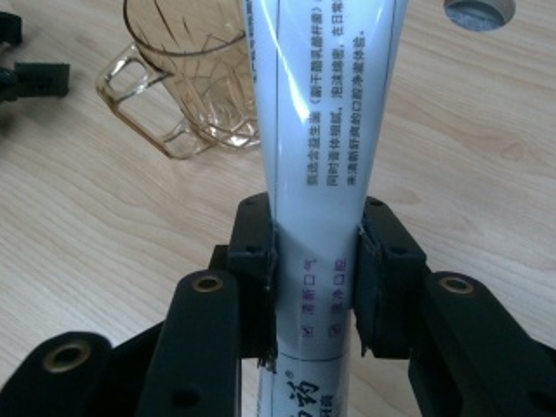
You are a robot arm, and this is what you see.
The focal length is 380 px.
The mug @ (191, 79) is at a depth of 18.3 cm.
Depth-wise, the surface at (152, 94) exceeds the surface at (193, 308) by 22.7 cm.
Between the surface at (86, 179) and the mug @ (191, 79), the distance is 13.6 cm.
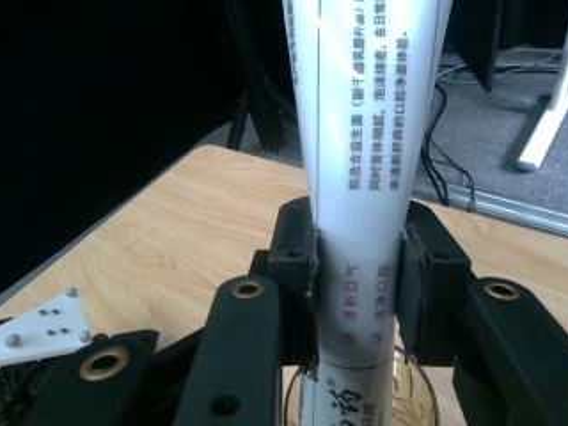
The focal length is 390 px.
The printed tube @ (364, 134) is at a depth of 7.5 cm.
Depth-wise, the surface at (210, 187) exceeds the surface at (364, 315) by 44.6 cm.
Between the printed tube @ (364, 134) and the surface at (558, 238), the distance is 35.4 cm.
